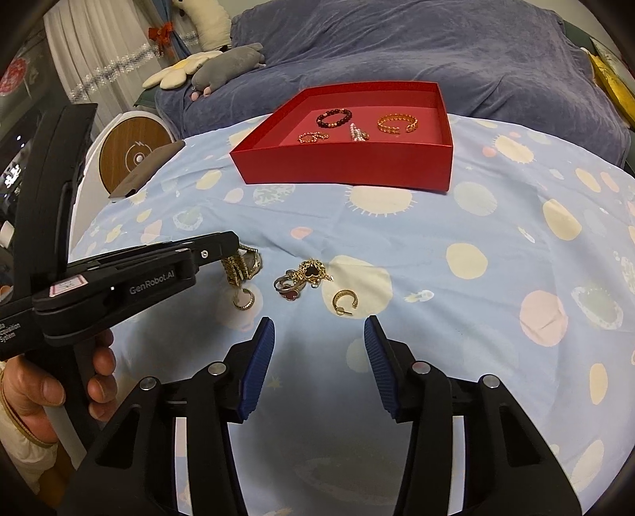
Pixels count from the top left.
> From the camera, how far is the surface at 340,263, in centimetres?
The depth is 18 centimetres.
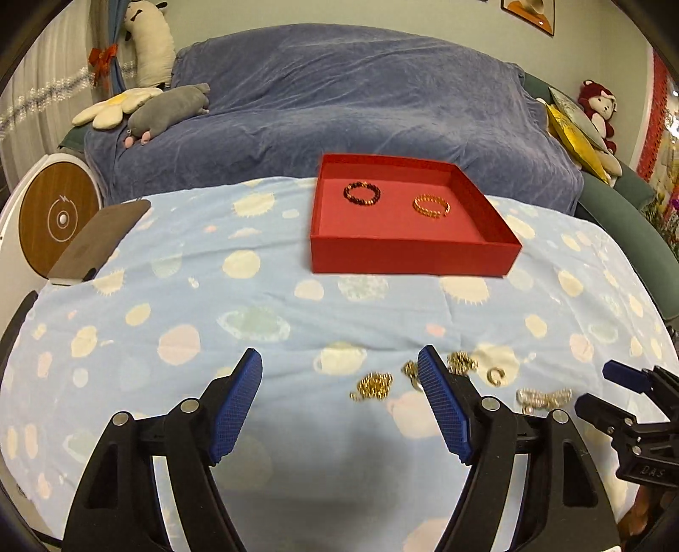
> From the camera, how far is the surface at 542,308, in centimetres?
The depth is 26 centimetres.
